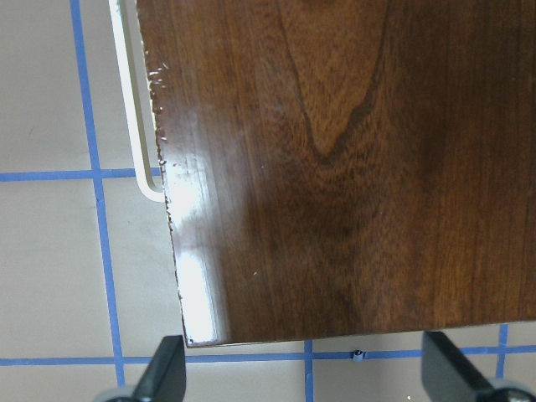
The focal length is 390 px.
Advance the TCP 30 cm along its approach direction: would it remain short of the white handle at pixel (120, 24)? No.
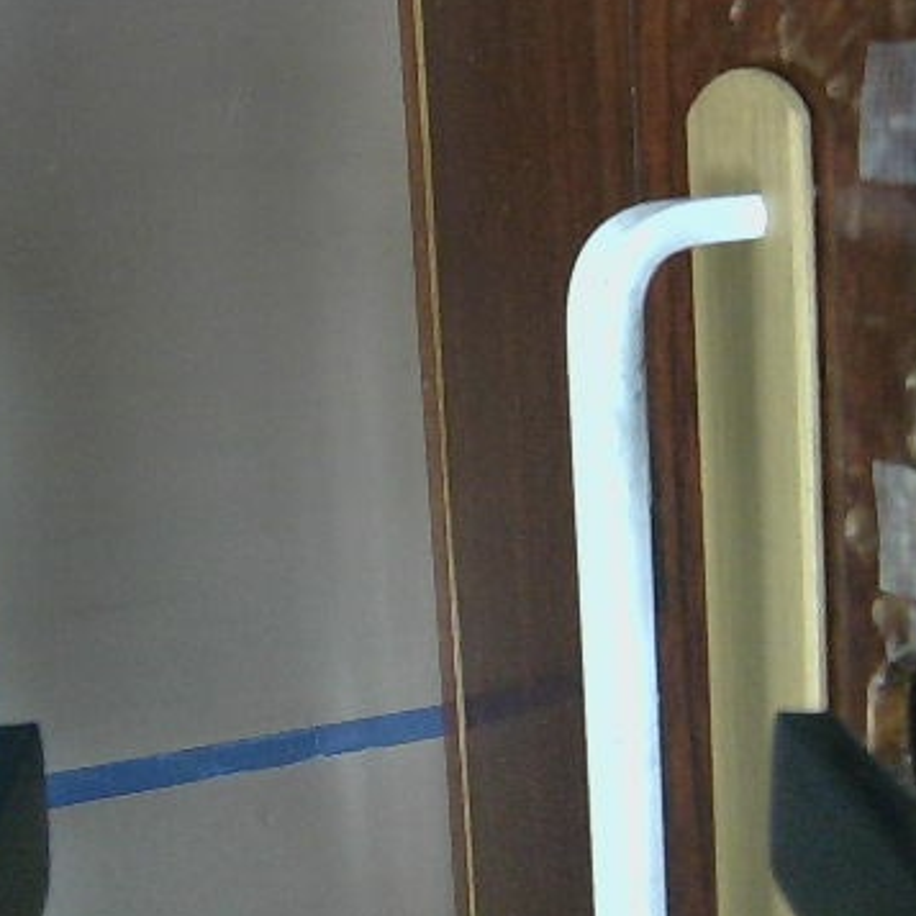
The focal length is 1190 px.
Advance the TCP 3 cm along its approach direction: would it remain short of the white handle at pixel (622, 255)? Yes.
